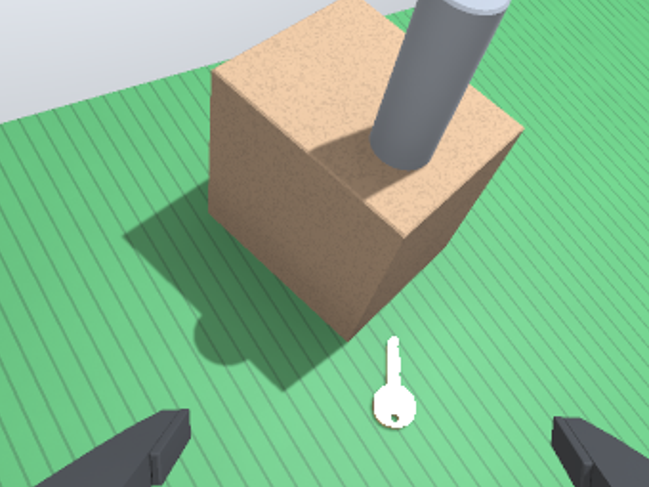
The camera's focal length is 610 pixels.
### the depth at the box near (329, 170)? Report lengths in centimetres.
about 21.1cm

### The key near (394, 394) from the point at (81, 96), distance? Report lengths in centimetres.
about 61.0cm

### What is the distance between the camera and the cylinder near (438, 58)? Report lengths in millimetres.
about 174mm

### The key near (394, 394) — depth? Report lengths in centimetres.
about 26.6cm

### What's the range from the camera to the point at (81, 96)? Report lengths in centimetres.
about 73.5cm

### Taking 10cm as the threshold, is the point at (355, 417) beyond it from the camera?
yes

